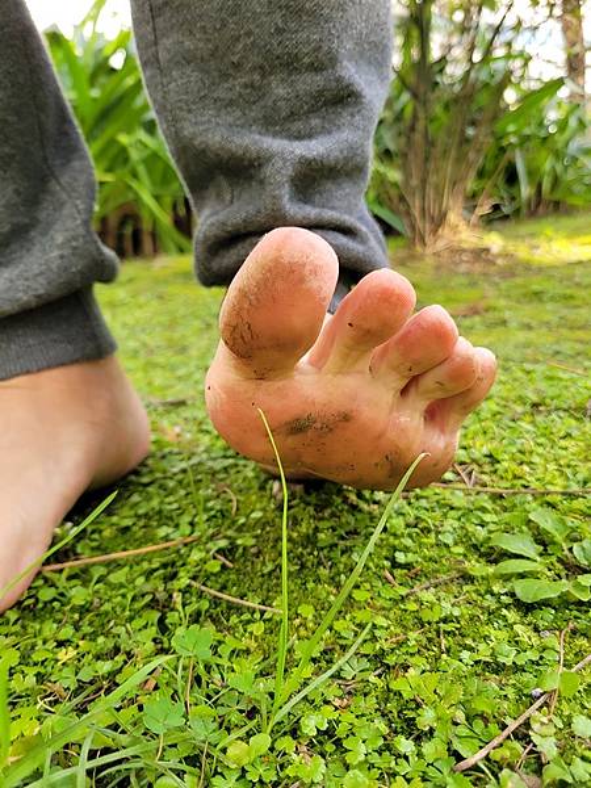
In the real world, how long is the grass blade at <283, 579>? Roughly 9.5 centimeters.
